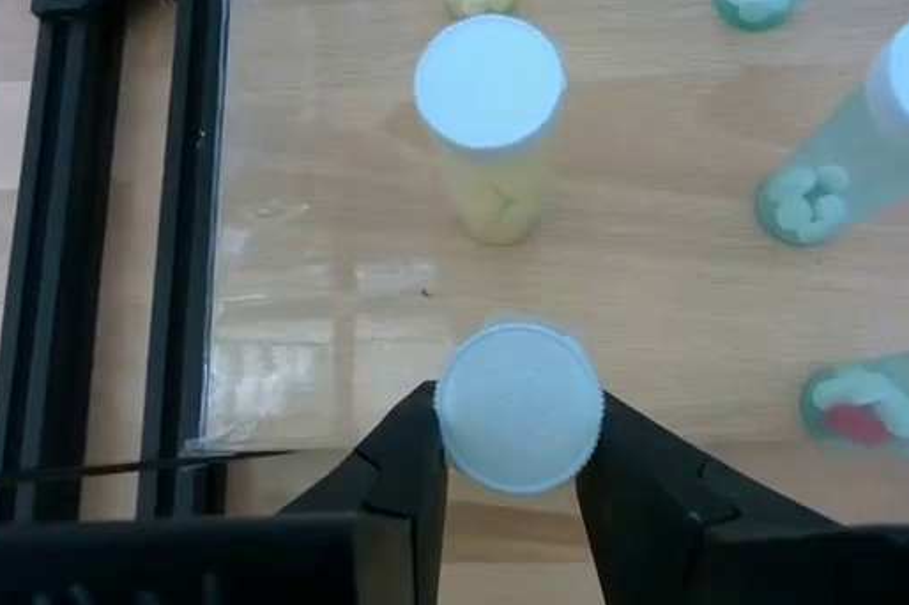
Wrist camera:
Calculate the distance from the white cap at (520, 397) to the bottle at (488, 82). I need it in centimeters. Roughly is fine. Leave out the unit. 6
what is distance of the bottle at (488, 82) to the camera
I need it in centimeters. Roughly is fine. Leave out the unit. 10
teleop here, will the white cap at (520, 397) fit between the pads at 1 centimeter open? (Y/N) N
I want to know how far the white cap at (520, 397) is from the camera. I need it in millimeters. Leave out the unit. 89
